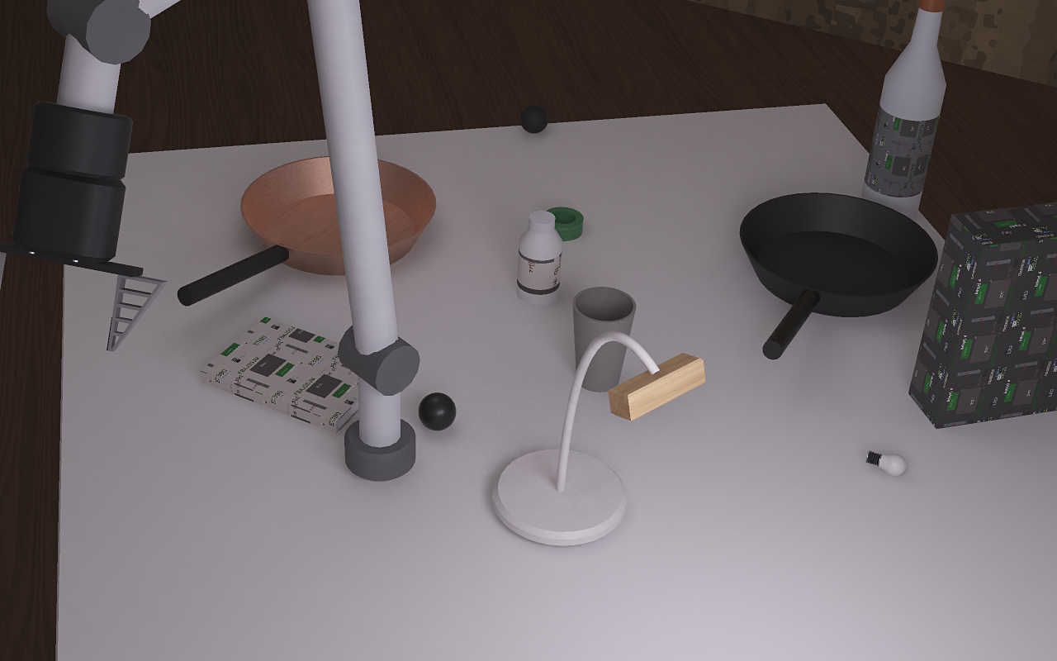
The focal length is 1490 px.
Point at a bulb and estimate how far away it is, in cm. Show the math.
Position in the image: (888, 463)
Edge pixels: (869, 452), (904, 469)
Apparent size = √((904 − 869)² + (469 − 452)²) = 39 px
Actual size ≈ 3.9 cm
Distance = focal length × actual size / apparent size = 1490 × 3.9 / 39 = 149.0 cm
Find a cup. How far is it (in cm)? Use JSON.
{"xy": [595, 320], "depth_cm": 156.0}
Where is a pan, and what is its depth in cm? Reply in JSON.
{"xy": [834, 258], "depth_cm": 186.5}
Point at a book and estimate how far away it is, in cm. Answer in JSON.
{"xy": [288, 374], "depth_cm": 159.9}
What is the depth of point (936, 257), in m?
1.799
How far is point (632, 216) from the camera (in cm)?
193.4
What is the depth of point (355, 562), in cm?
139.4
